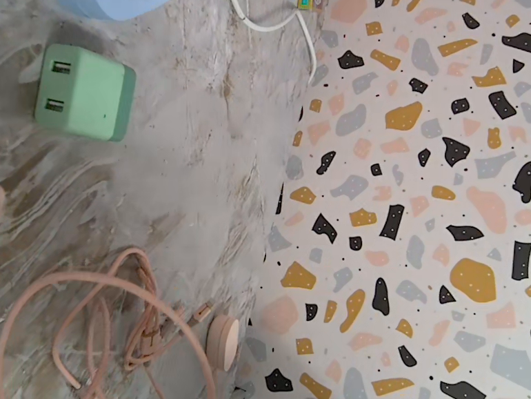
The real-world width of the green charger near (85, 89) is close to 1.9 inches.
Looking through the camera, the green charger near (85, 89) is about 9.1 inches away.
